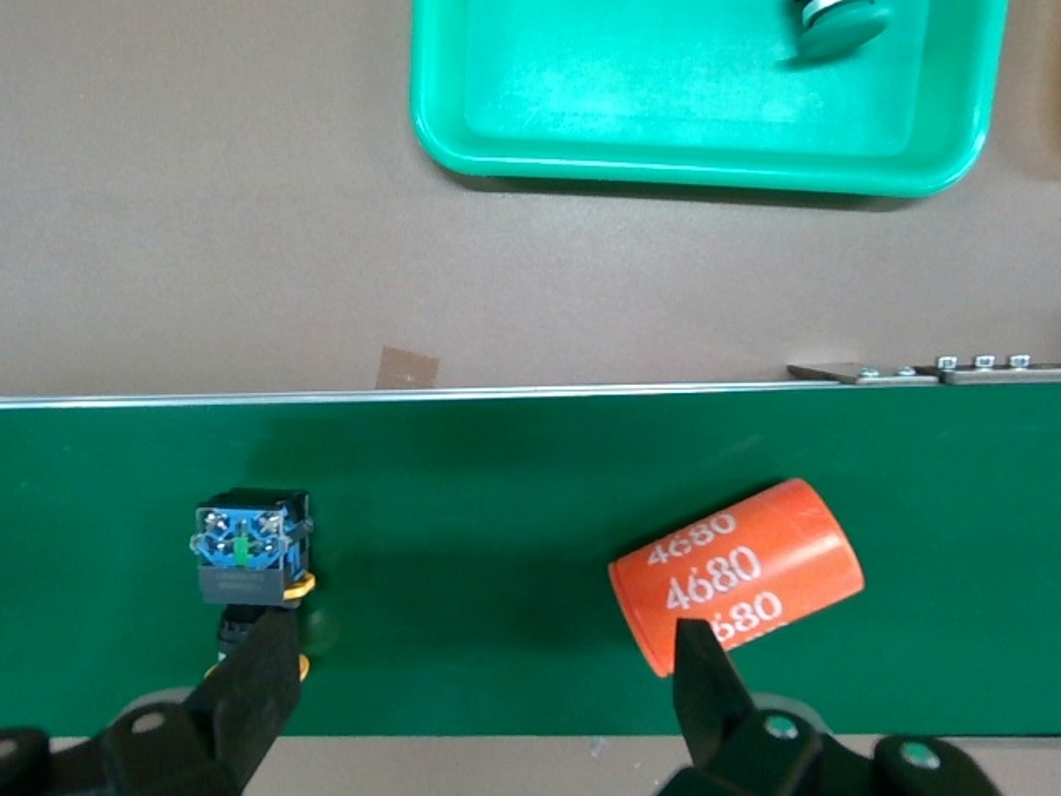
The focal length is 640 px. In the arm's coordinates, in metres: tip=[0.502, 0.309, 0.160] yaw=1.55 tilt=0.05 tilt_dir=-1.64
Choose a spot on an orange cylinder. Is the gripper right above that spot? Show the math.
Orange cylinder: pixel (738, 572)
Going straight down, the gripper lands at: (516, 522)
Error right in the picture ≈ 0.082 m
Error up in the picture ≈ -0.010 m
Picture right, in the arm's axes = (cos(yaw), sin(yaw)) = (cos(1.55), sin(1.55)) = (0.021, 1.000)
Picture up, in the arm's axes = (-sin(yaw), cos(yaw)) = (-1.000, 0.021)
Move = error right × picture right + error up × picture up = 0.082 × (0.021, 1.000) + (-0.010) × (-1.000, 0.021) = (0.012, 0.082) m
Target = tip + move = (0.502, 0.309) + (0.012, 0.082) = (0.514, 0.391) m
Distance to move = √(0.012² + 0.082²) = 0.083 m
Lined up (within 0.02 m)? 0.083 ≥ 0.02, so no
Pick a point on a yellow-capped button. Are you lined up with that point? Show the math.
Yellow-capped button: pixel (249, 556)
Going straight down, the gripper lands at: (516, 522)
Error right in the picture ≈ -0.101 m
Error up in the picture ≈ -0.007 m
Picture right, in the arm's axes = (cos(yaw), sin(yaw)) = (cos(1.55), sin(1.55)) = (0.021, 1.000)
Picture up, in the arm's axes = (-sin(yaw), cos(yaw)) = (-1.000, 0.021)
Move = error right × picture right + error up × picture up = -0.101 × (0.021, 1.000) + (-0.007) × (-1.000, 0.021) = (0.005, -0.101) m
Target = tip + move = (0.502, 0.309) + (0.005, -0.101) = (0.507, 0.208) m
Distance to move = √(0.005² + (-0.101)²) = 0.101 m
Lined up (within 0.02 m)? 0.101 ≥ 0.02, so no
